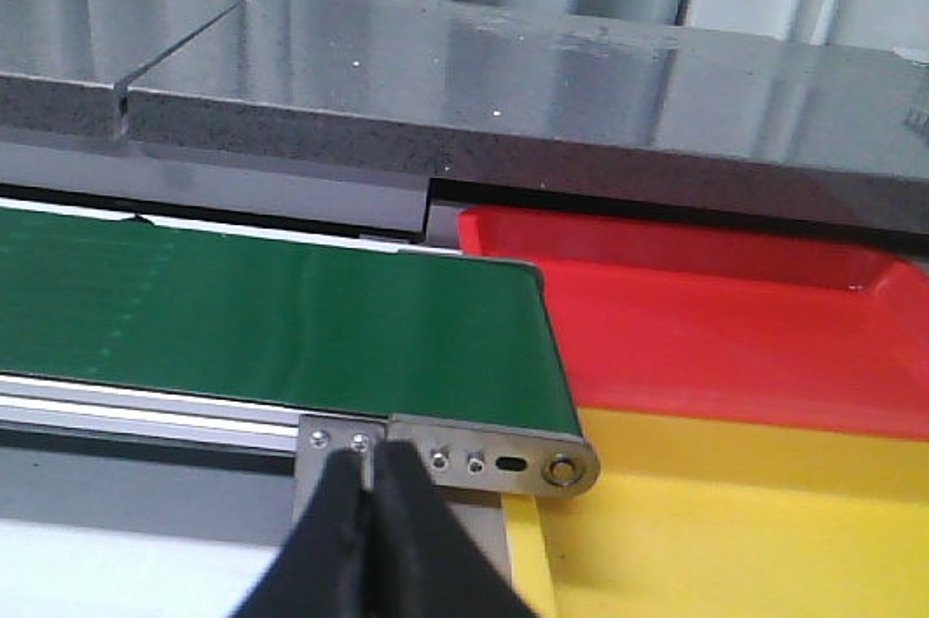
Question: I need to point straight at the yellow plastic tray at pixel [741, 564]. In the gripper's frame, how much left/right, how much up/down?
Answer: Right by 15.4 cm and down by 17.0 cm.

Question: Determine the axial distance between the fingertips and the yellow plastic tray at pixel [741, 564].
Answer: 20.4 cm.

